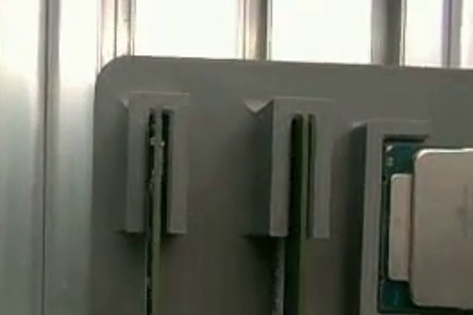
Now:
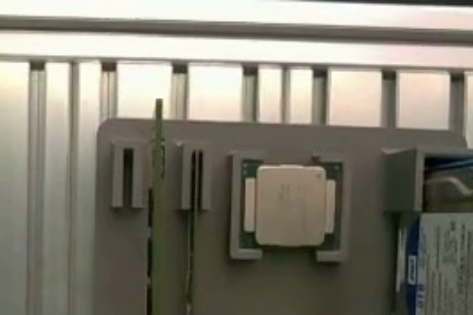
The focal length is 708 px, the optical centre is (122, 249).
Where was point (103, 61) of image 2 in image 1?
out of view
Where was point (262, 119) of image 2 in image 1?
[411, 60]
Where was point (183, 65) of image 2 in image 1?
out of view
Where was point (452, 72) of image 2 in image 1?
out of view
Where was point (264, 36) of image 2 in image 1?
out of view
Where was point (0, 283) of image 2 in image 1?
out of view
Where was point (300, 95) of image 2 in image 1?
out of view
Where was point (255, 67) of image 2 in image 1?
out of view
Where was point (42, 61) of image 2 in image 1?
out of view
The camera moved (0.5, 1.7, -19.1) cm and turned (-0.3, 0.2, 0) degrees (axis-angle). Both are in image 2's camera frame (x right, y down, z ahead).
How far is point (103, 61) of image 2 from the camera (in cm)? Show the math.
Same point in image 1: out of view, so can't triangulate
Estimated depth: about 39.6 cm
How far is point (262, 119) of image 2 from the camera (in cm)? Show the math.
Same point in image 1: (411, 60)
Lens distortion: small
Without the rotation = (411, 60) rotated by (0.3, -0.2, 0) degrees = (409, 56)
Disparity in x = 409 - 262 = 147 px
Pixels from centre = 409 - 122 = 287 px
Depth = (focal length * move right - pixels from centre * move ahead) / disparity = (708 * 0.5 - 287 * (-19.1)) / 147 = (354 - (-5481.7)) / 147 = 5835.7 / 147 = 39.7 cm
